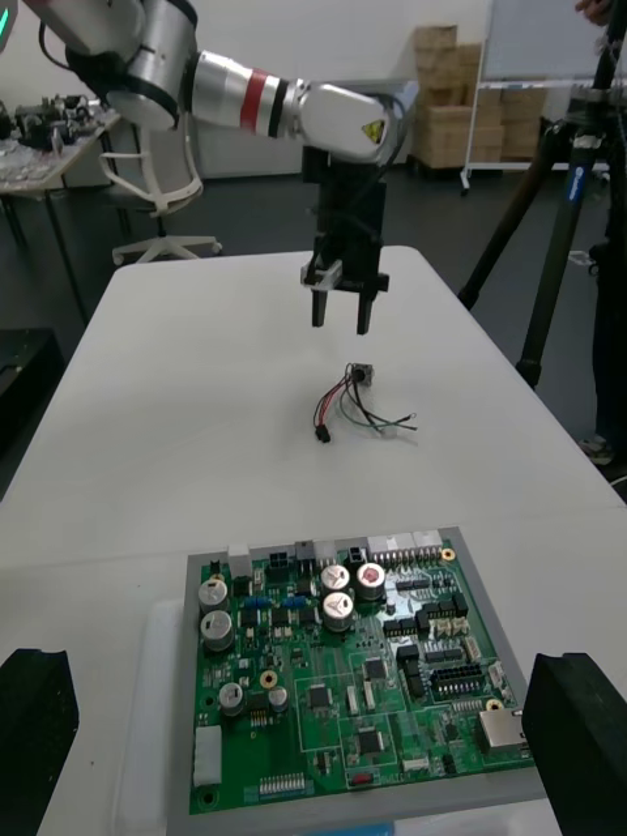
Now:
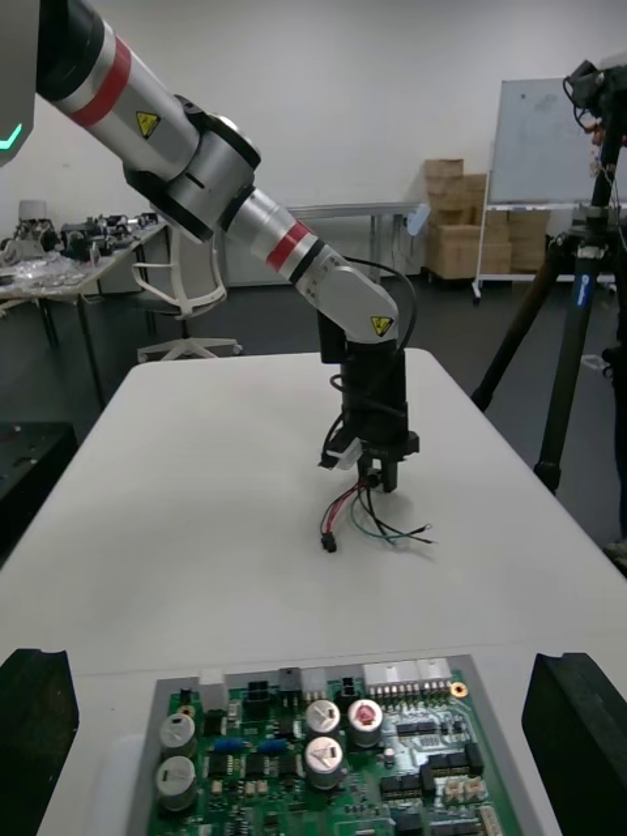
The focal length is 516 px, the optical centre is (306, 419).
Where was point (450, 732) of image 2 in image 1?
[440, 586]
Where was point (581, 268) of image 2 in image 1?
[577, 158]
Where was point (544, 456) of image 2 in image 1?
[525, 354]
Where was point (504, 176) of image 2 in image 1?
[501, 48]
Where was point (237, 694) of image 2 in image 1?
[259, 564]
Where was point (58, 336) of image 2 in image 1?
[25, 236]
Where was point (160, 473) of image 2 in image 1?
[157, 377]
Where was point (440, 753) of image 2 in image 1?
[432, 601]
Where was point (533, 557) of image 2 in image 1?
[513, 447]
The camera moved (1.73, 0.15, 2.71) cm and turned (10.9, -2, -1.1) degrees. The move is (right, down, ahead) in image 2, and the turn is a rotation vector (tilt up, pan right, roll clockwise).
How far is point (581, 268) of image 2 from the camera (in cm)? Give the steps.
Same point in image 1: (577, 158)
Lens distortion: small
Corrected for the turn = (577, 158) rotated by (-10.9, 2, 1.1) degrees = (584, 273)
Disparity in y = 273 − 268 = 5 px, too small to triangulate
Depth by eye ≈ 96.8 cm
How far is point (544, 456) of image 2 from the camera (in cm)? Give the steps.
Same point in image 1: (525, 354)
Lens distortion: small
Corrected for the turn = (525, 354) rotated by (-10.9, 2, 1.1) degrees = (546, 457)
Disparity in x = 546 − 544 = 2 px, too small to triangulate
Depth by eye ≈ 101.8 cm
